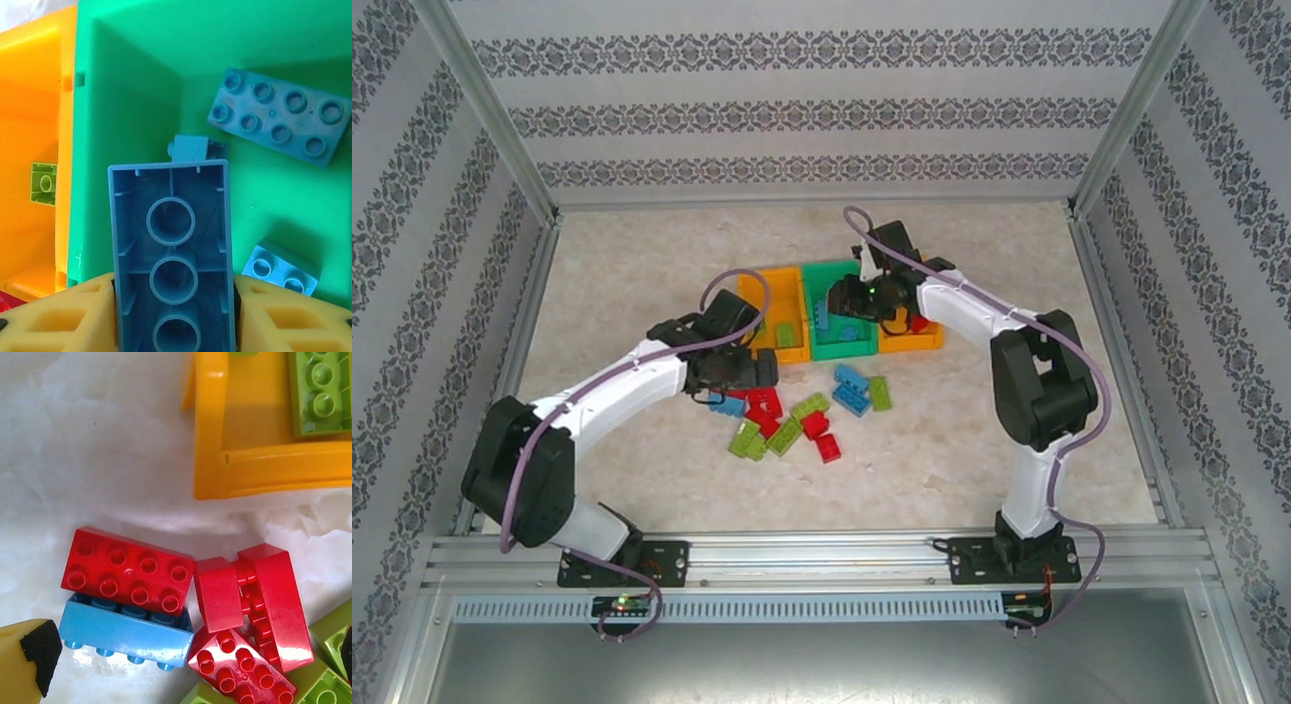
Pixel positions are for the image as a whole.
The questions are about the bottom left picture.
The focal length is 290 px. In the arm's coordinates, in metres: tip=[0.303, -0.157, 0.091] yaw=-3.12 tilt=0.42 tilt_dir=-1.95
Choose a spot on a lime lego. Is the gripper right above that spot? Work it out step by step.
Lime lego: pixel (320, 392)
Spot straight below the gripper: (179, 587)
Gap right in the image ≈ 0.079 m
Gap up in the image ≈ 0.108 m
Image right, in the arm's axes = (cos(yaw), sin(yaw)) = (cos(-3.12), sin(-3.12)) = (-1.000, -0.022)
Image up, in the arm's axes = (-sin(yaw), cos(yaw)) = (0.022, -1.000)
Move = gap right * image right + gap up * image up = 0.079 * (-1.000, -0.022) + 0.108 * (0.022, -1.000) = (-0.077, -0.110) m
Goal = tip + move = (0.303, -0.157) + (-0.077, -0.110) = (0.226, -0.267) m
Distance to move = sqrt((-0.077)^2 + (-0.110)^2) = 0.134 m
Lined up (within 0.02 m)? 0.134 >= 0.02, so no
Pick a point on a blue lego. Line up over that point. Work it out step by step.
Blue lego: pixel (125, 634)
Spot straight below the gripper: (179, 587)
Gap right in the image ≈ -0.027 m
Gap up in the image ≈ -0.019 m
Image right, in the arm's axes = (cos(yaw), sin(yaw)) = (cos(-3.12), sin(-3.12)) = (-1.000, -0.022)
Image up, in the arm's axes = (-sin(yaw), cos(yaw)) = (0.022, -1.000)
Move = gap right * image right + gap up * image up = -0.027 * (-1.000, -0.022) + (-0.019) * (0.022, -1.000) = (0.027, 0.020) m
Goal = tip + move = (0.303, -0.157) + (0.027, 0.020) = (0.330, -0.137) m
Distance to move = sqrt(0.027^2 + 0.020^2) = 0.034 m
Lined up before moving (within 0.02 m)? 0.034 >= 0.02, so no
